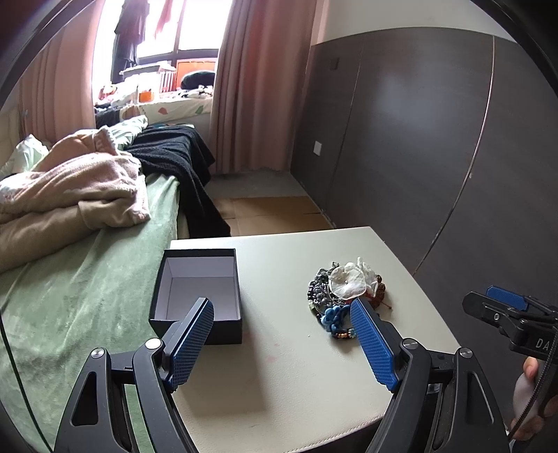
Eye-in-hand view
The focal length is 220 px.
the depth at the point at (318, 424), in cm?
16.5 cm
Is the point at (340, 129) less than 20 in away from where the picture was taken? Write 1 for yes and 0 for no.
0
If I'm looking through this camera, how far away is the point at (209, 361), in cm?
21.1 cm
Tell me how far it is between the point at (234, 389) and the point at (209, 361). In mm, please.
44 mm
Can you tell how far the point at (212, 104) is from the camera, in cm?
116.8 cm
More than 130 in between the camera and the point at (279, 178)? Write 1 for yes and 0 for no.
0
